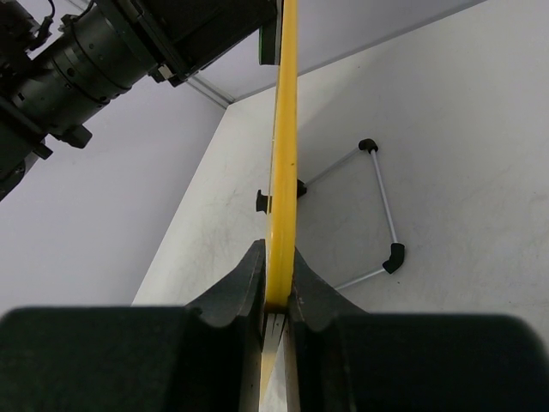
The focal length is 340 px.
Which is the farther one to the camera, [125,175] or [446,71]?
[125,175]

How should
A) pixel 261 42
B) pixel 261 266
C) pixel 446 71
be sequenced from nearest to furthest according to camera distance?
pixel 261 266
pixel 261 42
pixel 446 71

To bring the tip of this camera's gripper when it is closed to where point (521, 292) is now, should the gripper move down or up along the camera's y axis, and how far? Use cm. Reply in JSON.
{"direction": "down", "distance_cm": 3.2}

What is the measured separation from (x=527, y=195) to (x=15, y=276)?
86.2cm

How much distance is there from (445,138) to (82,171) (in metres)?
0.72

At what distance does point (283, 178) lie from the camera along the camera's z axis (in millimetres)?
97

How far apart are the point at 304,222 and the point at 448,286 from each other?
18.8 cm

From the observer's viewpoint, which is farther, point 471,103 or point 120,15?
point 471,103

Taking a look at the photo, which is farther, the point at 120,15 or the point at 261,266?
the point at 120,15

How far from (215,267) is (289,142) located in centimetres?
44.7

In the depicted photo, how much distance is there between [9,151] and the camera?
0.835 feet

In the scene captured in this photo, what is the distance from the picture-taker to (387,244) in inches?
11.56

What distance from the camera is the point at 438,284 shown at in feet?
0.80

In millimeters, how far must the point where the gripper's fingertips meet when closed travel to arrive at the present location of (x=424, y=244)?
168

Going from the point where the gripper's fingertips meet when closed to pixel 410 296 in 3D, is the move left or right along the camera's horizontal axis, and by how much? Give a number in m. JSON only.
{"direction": "right", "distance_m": 0.105}

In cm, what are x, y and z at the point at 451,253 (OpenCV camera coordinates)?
(13.0, 3.2, 24.6)

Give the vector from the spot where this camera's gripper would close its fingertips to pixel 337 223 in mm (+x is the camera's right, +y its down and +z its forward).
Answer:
(67, -4, 205)

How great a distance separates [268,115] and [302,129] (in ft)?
0.47

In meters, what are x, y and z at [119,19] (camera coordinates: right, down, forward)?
(-0.106, -0.130, 0.224)

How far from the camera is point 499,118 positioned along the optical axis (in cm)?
26.4

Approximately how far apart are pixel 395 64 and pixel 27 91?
372mm

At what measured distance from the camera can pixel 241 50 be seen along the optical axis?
2.127 feet

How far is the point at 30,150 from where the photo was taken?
0.26 meters

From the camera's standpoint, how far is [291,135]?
10.4 cm

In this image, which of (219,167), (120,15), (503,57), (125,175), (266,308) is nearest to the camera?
(266,308)

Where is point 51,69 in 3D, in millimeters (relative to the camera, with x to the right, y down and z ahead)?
(-167, -106, 247)

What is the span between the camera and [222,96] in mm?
862
